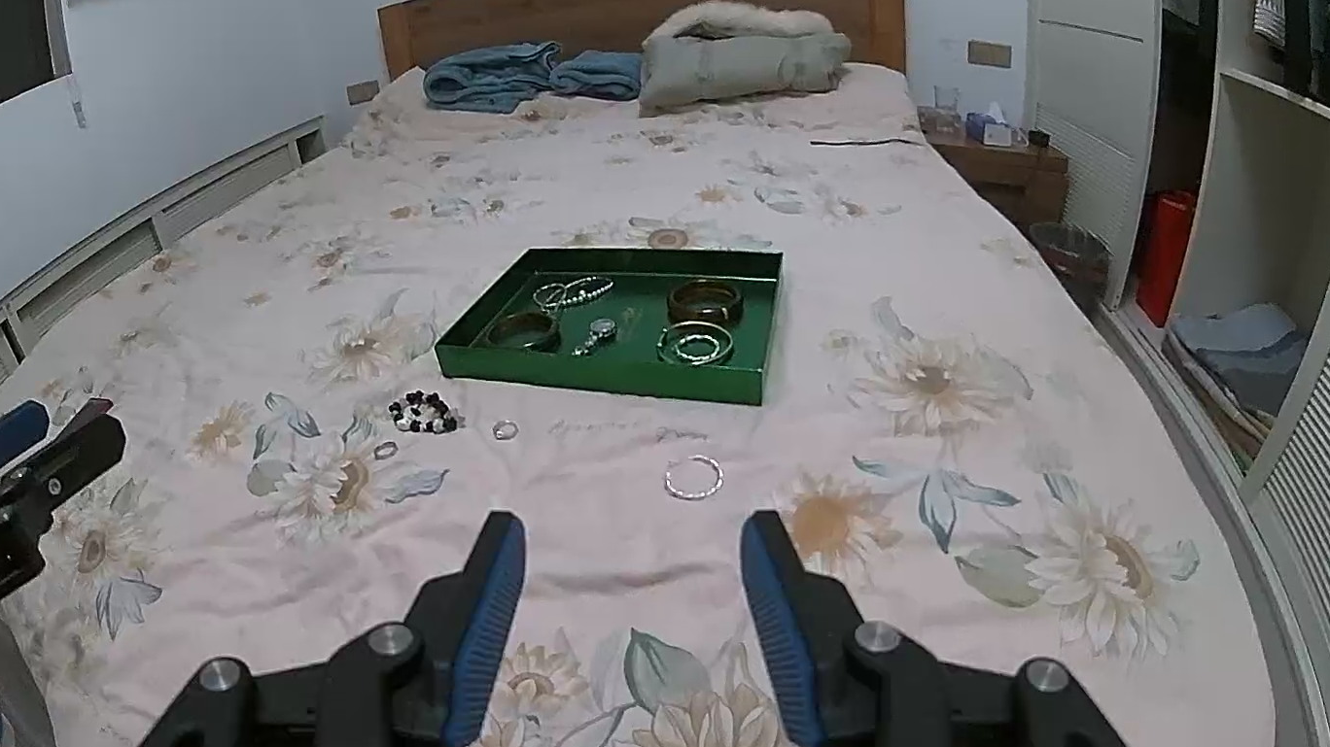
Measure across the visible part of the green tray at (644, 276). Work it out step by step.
Real size ≈ 30.7 cm
Opposite edges: (473, 304), (772, 330)
Size in pixels = √((772 - 473)² + (330 - 304)²) = 300 px
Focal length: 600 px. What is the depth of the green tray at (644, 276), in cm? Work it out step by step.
Depth = focal length × real size / size in pixels = 600 × 30.7 / 300 = 61.4 cm
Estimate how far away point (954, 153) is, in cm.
145.2
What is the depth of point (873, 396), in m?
0.45
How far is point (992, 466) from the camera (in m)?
0.36
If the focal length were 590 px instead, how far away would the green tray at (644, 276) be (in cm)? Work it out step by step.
Depth = focal length × real size / size in pixels = 590 × 30.7 / 300 = 60.4 cm
